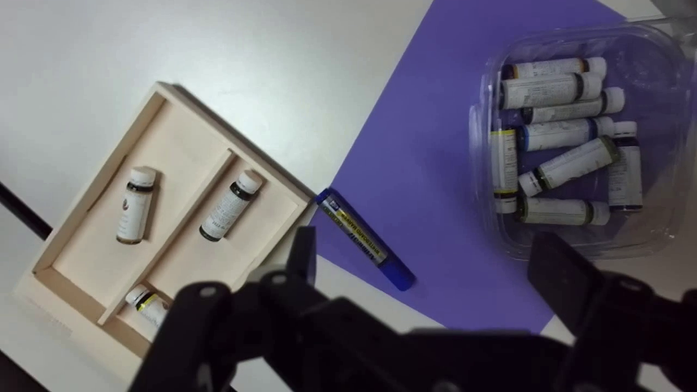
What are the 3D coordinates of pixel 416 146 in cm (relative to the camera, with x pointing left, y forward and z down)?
(-6.3, 38.1, -5.0)

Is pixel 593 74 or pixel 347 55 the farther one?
pixel 347 55

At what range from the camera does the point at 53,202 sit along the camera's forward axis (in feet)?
1.418

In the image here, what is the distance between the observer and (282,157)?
1.301ft

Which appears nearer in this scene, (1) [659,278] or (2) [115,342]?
(1) [659,278]

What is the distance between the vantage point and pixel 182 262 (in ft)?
1.401

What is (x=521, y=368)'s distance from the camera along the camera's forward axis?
0.085m

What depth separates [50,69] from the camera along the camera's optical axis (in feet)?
1.316

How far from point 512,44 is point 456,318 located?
269 mm

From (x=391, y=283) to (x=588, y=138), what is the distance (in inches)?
8.78

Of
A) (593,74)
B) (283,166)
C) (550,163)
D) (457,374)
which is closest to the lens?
(457,374)

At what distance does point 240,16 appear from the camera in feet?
1.225

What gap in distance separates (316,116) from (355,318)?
314 millimetres

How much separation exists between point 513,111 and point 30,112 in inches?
18.77

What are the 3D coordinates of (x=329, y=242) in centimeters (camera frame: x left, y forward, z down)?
(2.2, 40.5, 4.4)

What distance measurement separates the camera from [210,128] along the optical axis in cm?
37.1

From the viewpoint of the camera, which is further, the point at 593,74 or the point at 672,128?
the point at 672,128

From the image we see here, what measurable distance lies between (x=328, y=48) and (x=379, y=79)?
5.5 cm

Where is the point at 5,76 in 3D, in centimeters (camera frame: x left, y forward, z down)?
(35.1, 40.8, -12.4)

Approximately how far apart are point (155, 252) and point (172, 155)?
10.0 centimetres

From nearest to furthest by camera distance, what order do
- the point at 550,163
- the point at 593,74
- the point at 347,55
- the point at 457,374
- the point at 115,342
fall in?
the point at 457,374, the point at 593,74, the point at 550,163, the point at 347,55, the point at 115,342

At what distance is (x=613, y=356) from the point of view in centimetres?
8.0

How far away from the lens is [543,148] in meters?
0.351
